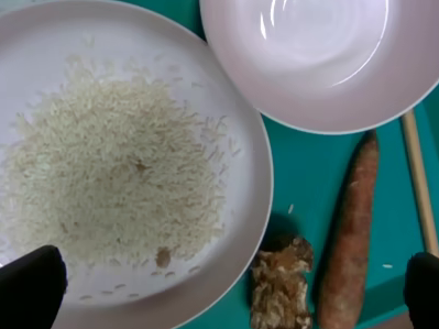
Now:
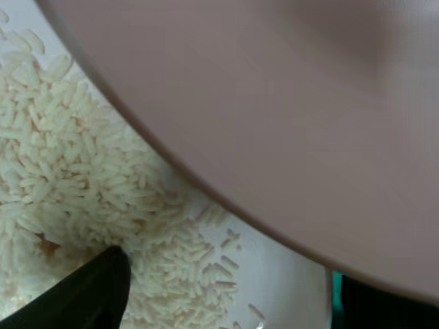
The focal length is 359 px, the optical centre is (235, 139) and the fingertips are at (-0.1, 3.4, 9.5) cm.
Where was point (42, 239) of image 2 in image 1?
[139, 163]
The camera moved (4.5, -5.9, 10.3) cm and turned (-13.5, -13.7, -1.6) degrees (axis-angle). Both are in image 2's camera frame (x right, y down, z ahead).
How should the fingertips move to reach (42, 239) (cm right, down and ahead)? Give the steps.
Same point in image 1: (139, 163)
Lens distortion: small
Corrected for the turn = (139, 163) rotated by (13.5, 13.7, 1.6) degrees = (227, 77)
Parallax in x = 227 - 42 = 185 px
Pixels from centre = 227 - 235 = -8 px
Depth = (focal length * move right - pixels from centre * move ahead) / parallax = (359 * 4.5 - (-8) * 10.3) / 185 = (1615.5 - (-82.4)) / 185 = 1697.9 / 185 = 9.2 cm
Right of the camera = (x - centre x) * depth / focal length = (42 - 235) * 9.2 / 359 = -4.9 cm
Down from the camera = (y - centre y) * depth / focal length = (239 - 139) * 9.2 / 359 = 2.6 cm
Offset = (right, down, depth) - fingertips = (-4.9, 2.6, 9.2) - (-0.1, 3.4, 9.5) = (-4.8, -0.8, -0.3) cm
Between the fingers? maybe
